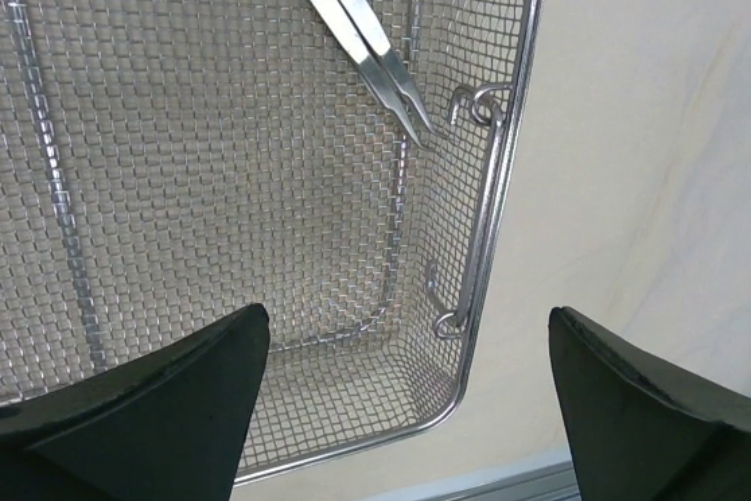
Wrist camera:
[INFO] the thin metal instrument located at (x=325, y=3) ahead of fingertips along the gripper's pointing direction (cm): 13.7
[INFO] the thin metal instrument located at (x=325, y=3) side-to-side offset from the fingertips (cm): left 4.0
